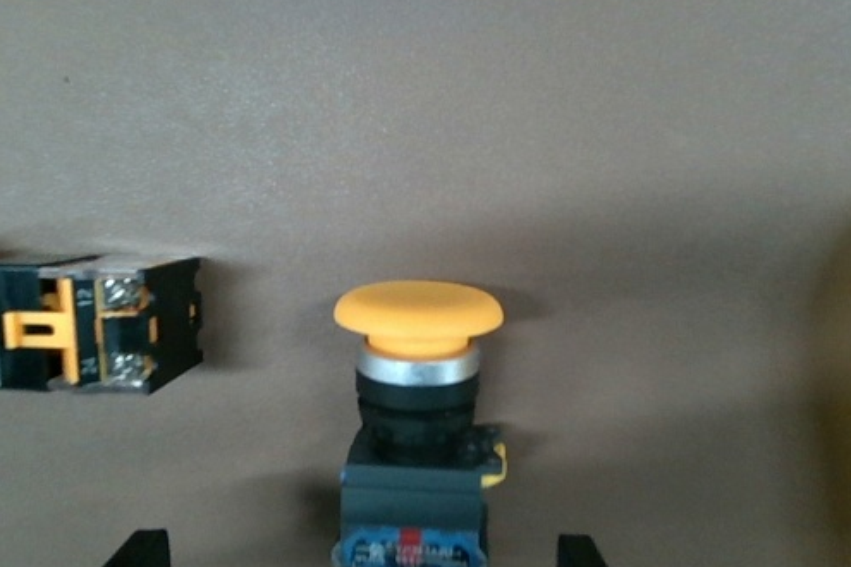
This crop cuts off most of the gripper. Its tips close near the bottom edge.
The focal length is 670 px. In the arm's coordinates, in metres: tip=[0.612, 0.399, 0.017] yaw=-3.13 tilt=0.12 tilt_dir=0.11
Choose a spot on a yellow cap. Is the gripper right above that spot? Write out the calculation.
Yellow cap: at (418, 313)
Spot straight below the gripper: (371, 552)
Error right in the picture ≈ 0.014 m
Error up in the picture ≈ 0.061 m
Picture right, in the arm's axes = (cos(yaw), sin(yaw)) = (cos(-3.13), sin(-3.13)) = (-1.000, -0.012)
Picture up, in the arm's axes = (-sin(yaw), cos(yaw)) = (0.012, -1.000)
Move = error right * picture right + error up * picture up = 0.014 * (-1.000, -0.012) + 0.061 * (0.012, -1.000) = (-0.013, -0.061) m
Goal = tip + move = (0.612, 0.399) + (-0.013, -0.061) = (0.599, 0.338) m
Length of the move = sqrt((-0.013)^2 + (-0.061)^2) = 0.062 m
Lined up (within 0.02 m)? 0.062 >= 0.02, so no
